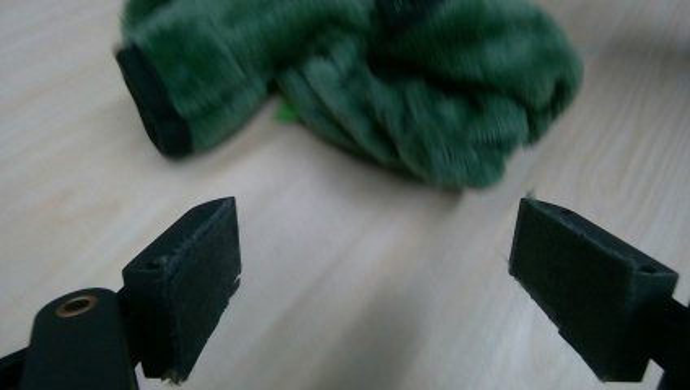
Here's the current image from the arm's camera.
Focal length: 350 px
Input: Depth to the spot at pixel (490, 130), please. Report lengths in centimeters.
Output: About 13.3 centimeters.
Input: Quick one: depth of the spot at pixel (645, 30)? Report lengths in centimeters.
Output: About 23.9 centimeters.
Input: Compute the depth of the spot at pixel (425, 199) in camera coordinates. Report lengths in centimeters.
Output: About 16.0 centimeters.
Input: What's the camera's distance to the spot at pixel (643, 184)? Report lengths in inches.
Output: About 6.8 inches.
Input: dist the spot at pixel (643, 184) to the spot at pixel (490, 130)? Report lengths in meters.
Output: About 0.102 meters.
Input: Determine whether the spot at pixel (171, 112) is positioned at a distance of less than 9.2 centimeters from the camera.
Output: No.
